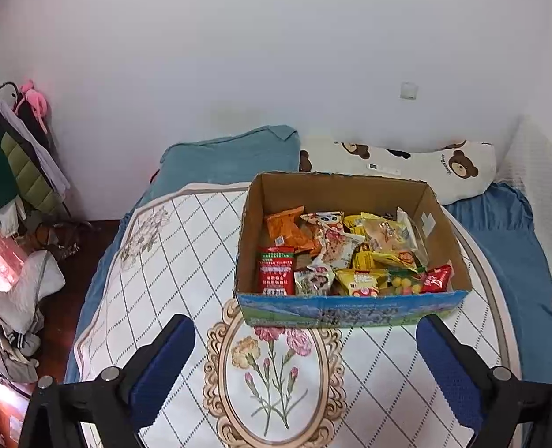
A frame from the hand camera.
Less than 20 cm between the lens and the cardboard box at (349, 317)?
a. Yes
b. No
b
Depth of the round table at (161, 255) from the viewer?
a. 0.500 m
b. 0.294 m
a
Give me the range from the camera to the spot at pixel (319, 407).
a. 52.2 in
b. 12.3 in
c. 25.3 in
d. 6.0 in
b
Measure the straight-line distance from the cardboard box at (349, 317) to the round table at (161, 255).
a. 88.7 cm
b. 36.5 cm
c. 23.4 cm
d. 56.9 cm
b
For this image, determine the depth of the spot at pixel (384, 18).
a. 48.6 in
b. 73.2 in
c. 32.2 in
c
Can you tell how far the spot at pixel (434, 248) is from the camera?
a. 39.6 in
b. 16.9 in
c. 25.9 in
b
